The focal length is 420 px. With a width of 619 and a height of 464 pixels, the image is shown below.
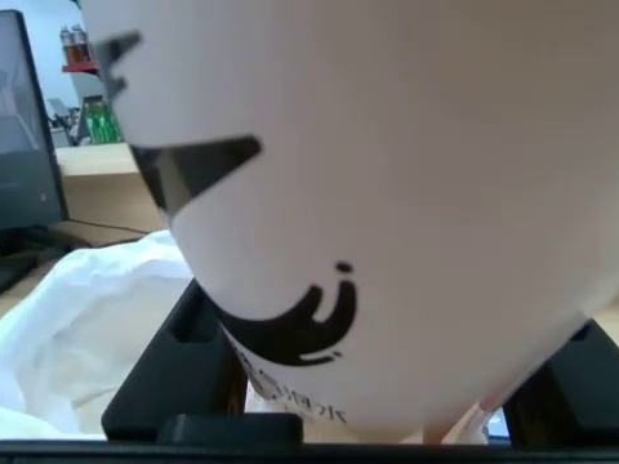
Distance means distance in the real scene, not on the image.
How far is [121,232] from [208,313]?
725mm

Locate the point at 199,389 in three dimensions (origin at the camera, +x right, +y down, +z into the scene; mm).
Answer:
(-19, 27, 73)

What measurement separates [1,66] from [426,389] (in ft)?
2.328

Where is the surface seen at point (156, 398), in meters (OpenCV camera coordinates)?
(-0.025, 0.028, 0.071)

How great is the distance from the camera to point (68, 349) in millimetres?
408

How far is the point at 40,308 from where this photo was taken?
1.220 feet

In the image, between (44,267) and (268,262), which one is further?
(44,267)

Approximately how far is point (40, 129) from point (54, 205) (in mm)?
104

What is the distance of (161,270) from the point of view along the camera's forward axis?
17.70 inches

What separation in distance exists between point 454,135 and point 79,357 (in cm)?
46.1

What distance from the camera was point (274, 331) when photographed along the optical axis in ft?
0.207

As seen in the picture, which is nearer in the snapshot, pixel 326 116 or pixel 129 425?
pixel 326 116

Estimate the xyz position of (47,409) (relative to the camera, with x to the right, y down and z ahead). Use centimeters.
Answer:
(-21.5, 14.6, 35.9)

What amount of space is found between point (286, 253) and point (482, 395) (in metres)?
0.043

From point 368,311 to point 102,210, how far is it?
2.540ft

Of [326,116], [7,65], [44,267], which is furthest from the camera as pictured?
[44,267]

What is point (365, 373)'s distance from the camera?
2.50 inches

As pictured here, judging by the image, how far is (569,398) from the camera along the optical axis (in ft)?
0.219

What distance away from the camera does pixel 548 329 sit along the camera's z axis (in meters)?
0.059

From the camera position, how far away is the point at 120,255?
0.427 metres

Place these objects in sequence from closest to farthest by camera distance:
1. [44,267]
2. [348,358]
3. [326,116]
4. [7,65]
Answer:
[326,116]
[348,358]
[7,65]
[44,267]

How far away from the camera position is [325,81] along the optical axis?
0.040m

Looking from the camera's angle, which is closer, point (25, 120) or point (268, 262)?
point (268, 262)
